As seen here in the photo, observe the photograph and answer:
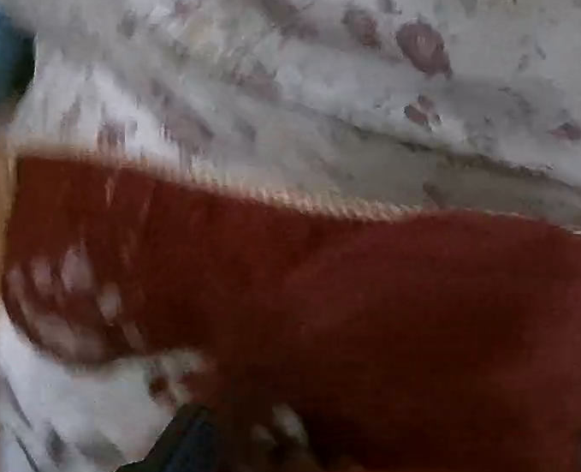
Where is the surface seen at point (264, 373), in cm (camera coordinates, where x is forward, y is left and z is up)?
(26.2, 1.4, -6.9)

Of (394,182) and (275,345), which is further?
(275,345)

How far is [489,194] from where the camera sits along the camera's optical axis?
0.20 metres

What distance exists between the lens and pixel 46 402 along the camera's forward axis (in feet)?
1.00

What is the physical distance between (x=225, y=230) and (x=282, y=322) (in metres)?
0.07

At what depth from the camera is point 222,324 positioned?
295 millimetres

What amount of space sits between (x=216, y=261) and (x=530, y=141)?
7.58 inches

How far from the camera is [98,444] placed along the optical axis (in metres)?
0.30

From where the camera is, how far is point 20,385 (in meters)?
0.31

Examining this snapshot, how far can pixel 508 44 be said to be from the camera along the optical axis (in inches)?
5.97

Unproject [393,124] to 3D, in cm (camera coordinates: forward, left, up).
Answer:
(20.9, -4.1, 4.6)

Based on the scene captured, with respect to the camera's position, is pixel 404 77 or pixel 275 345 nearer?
pixel 404 77

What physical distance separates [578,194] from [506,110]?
0.04m

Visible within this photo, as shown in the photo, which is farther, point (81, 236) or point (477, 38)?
point (81, 236)

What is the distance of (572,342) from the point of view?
148mm

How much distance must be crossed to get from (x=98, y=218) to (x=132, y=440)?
0.14 metres

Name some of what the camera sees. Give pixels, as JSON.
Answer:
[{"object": "shirt", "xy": [495, 405]}]

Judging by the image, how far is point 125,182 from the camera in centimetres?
33.8
